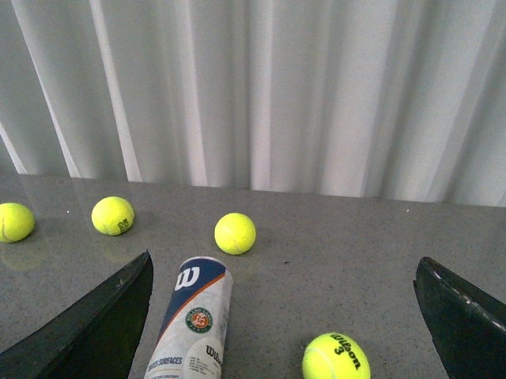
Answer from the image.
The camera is 0.356m above the tabletop.
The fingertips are 0.287m off the tabletop.
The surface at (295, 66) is 0.275m above the tabletop.
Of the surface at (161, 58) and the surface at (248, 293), the surface at (248, 293) is lower.
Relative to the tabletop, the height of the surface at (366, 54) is 0.300m.
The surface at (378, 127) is 0.162m above the tabletop.
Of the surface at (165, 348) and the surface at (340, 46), the surface at (165, 348) is lower.
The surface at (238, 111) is 0.177m above the tabletop.
